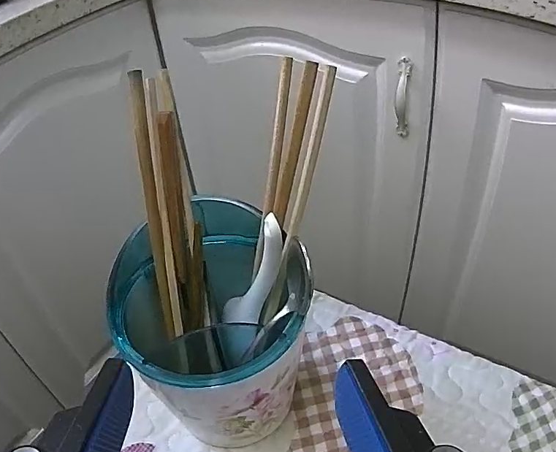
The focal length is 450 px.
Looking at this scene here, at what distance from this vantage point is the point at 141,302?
281 millimetres

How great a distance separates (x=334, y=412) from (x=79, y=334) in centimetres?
58.3

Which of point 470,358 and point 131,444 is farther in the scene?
point 470,358

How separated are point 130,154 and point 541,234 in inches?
25.58

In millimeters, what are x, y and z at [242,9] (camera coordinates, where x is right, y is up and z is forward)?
(-43, 303, 578)

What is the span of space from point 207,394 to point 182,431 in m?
0.116

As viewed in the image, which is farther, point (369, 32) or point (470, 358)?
point (369, 32)

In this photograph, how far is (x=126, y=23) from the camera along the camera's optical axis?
62.4cm

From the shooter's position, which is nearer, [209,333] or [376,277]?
[209,333]

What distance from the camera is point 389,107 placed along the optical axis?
0.560 meters

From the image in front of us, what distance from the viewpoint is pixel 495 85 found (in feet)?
1.516

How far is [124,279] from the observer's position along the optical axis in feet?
0.885

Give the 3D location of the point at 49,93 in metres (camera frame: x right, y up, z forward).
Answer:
(-0.313, 0.192, 0.552)

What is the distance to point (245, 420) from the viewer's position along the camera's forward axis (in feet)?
0.856

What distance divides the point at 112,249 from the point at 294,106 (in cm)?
59.3

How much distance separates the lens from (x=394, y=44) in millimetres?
501

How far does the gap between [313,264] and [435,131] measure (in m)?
0.381

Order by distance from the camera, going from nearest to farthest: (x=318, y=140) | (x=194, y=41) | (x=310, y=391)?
(x=318, y=140)
(x=310, y=391)
(x=194, y=41)

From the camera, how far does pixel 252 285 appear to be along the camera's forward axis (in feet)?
0.922

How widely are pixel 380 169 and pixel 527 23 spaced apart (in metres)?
0.300

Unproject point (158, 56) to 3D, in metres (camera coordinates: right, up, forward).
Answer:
(-0.197, 0.292, 0.711)

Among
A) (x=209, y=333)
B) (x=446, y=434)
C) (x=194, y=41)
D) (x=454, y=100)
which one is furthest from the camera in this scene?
(x=194, y=41)

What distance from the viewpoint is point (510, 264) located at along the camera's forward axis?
593mm
